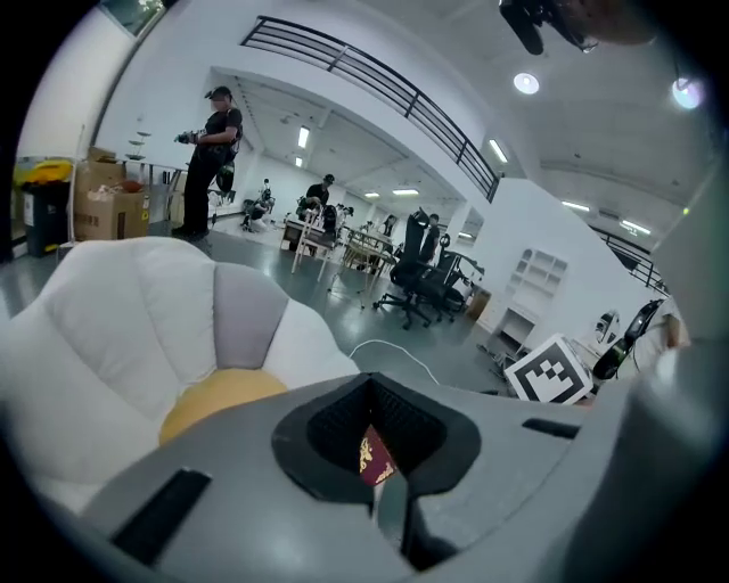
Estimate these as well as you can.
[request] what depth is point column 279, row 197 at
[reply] 621.4cm.
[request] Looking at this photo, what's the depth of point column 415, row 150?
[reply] 257.4cm.
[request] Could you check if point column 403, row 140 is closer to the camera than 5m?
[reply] Yep.
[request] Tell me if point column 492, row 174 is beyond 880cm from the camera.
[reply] Nope.
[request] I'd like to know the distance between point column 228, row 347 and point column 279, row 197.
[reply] 778.1cm.
